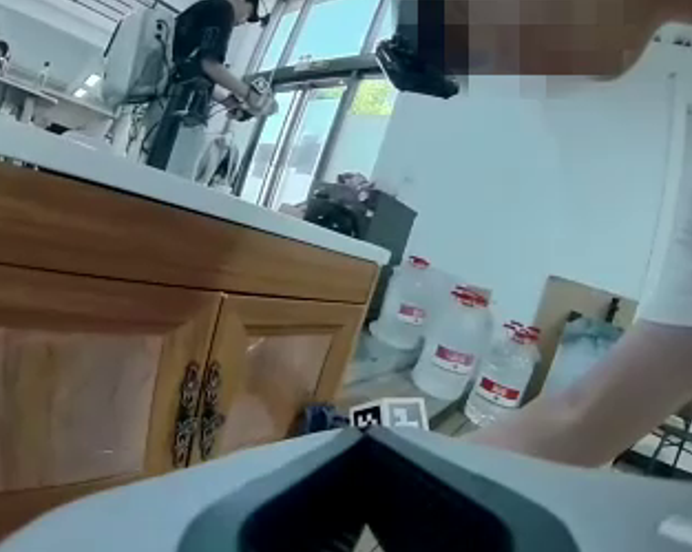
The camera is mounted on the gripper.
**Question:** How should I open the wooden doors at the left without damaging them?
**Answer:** Grip one of the ornate metal handles and pull the door gently outward on its hinge.

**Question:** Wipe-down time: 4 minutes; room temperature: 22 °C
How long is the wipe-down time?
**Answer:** 4 minutes

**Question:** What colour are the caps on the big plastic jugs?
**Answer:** The caps are red.

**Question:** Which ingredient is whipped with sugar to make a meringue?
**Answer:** Egg whites

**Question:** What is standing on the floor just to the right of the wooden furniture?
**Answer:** They are large clear plastic jugs with labels on them.

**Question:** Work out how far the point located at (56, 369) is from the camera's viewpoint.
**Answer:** Roughly 0.236 meters.

